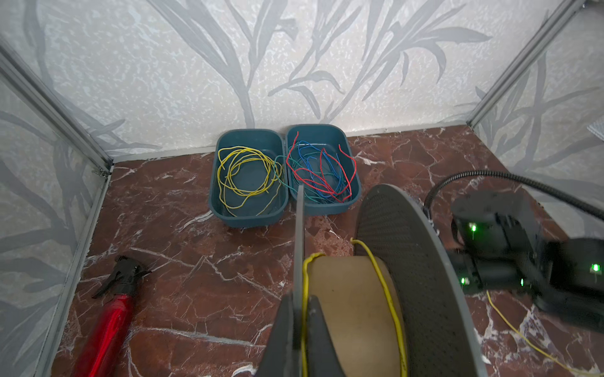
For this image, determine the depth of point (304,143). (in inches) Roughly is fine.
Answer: 24 inches.
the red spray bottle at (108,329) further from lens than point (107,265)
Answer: No.
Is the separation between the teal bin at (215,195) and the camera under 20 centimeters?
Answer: No.
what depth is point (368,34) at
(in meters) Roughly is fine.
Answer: 0.49 meters.
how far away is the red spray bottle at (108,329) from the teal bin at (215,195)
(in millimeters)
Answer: 258 millimeters.
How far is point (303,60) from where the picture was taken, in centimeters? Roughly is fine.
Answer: 50 centimeters.
